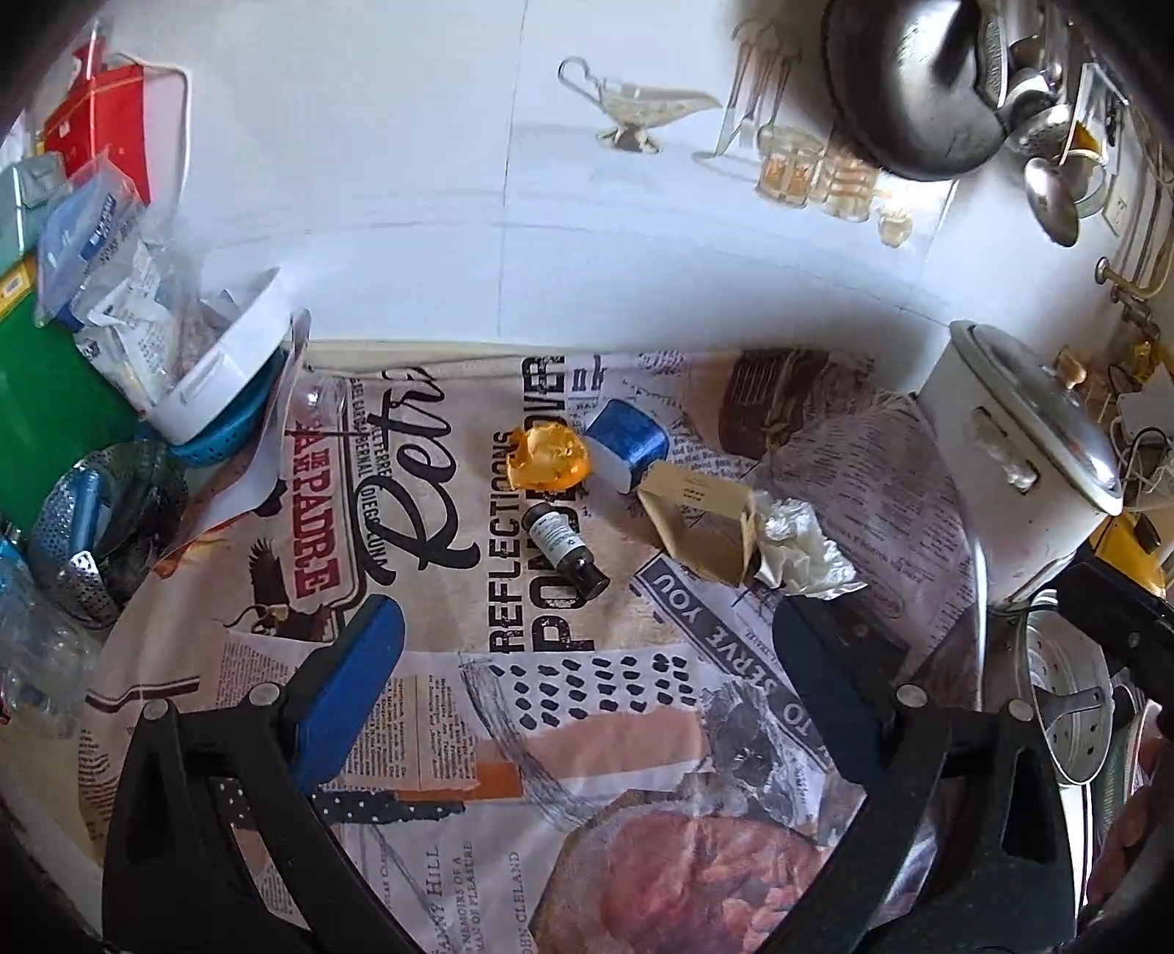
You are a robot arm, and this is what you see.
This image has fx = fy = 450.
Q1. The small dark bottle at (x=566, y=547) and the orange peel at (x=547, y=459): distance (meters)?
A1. Roughly 0.070 m.

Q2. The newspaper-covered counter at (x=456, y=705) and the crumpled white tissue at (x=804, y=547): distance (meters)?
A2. Roughly 0.253 m.

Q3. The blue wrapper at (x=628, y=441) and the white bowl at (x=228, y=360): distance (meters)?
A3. Roughly 0.300 m.

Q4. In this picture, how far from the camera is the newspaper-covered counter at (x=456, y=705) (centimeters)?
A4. Roughly 22.9 cm.

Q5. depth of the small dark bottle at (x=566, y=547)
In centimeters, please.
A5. Roughly 29.0 cm.

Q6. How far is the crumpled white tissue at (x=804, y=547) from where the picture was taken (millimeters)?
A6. Roughly 294 mm.

